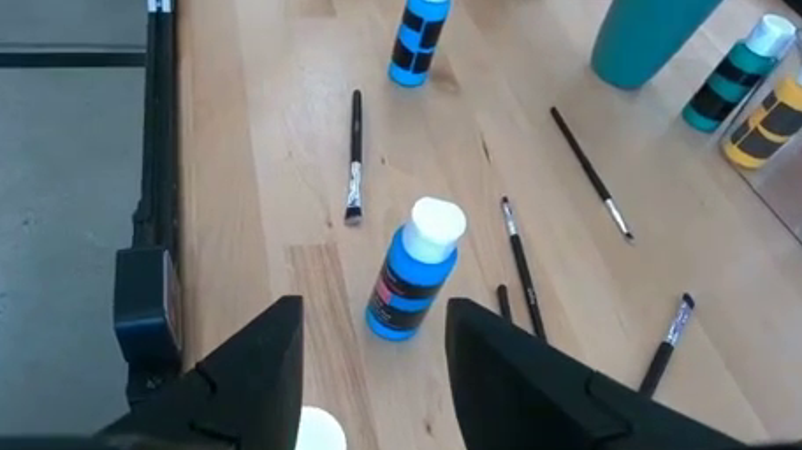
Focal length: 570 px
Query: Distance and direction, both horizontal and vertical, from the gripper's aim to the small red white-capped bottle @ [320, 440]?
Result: You'd go 1.3 cm left and 8.6 cm down.
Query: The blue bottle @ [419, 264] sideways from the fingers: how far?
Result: Probably 3.4 cm right.
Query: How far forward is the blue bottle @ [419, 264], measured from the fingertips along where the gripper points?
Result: 16.3 cm forward.
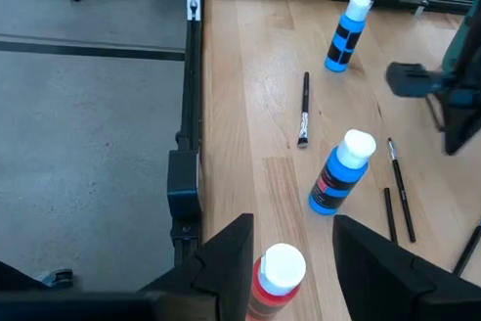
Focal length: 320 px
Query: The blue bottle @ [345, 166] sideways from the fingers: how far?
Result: Probably 5.5 cm right.
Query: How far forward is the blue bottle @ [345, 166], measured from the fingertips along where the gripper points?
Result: 15.7 cm forward.
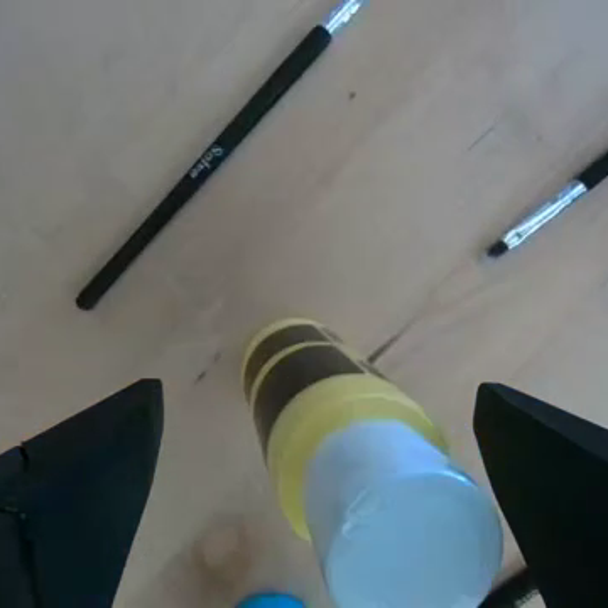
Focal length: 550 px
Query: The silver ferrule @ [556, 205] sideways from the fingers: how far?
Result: Probably 8.2 cm right.
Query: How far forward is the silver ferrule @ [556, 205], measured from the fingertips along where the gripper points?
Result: 7.8 cm forward.
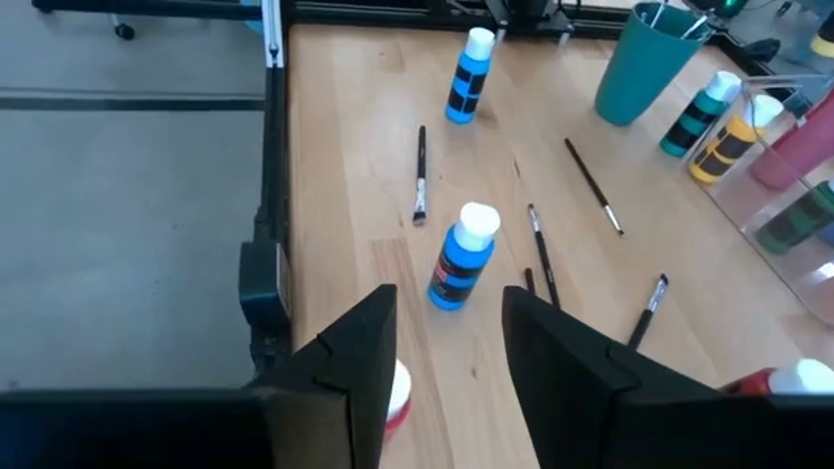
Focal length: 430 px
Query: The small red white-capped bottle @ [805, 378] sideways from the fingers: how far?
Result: Probably 21.0 cm right.
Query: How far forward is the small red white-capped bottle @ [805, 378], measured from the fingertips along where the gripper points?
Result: 9.8 cm forward.
